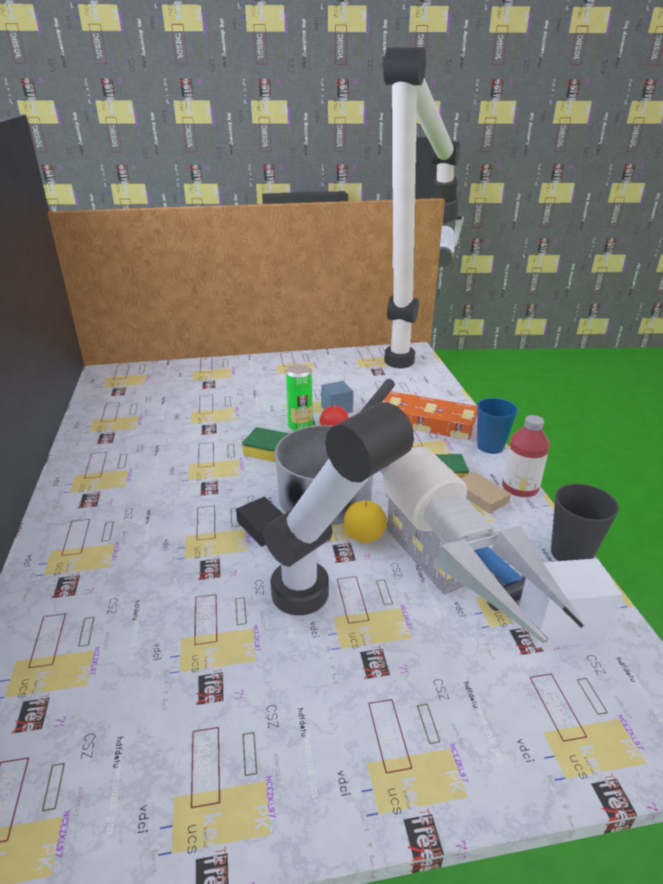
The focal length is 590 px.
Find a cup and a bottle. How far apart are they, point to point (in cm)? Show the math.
Cup: pixel (578, 530), depth ≈ 86.3 cm
Bottle: pixel (526, 458), depth ≈ 101.6 cm
Gap in the image plane ≈ 10.3 cm
Depth gap = 101.6 − 86.3 = 15.3 cm
Straight-line distance = √(gap in the image plane² + depth gap²) = √(10.3² + 15.3²) = 18.4 cm
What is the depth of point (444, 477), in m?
0.65
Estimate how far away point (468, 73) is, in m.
3.01
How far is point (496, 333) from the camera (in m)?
3.78
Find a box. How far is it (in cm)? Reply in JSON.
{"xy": [485, 492], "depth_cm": 103.6}
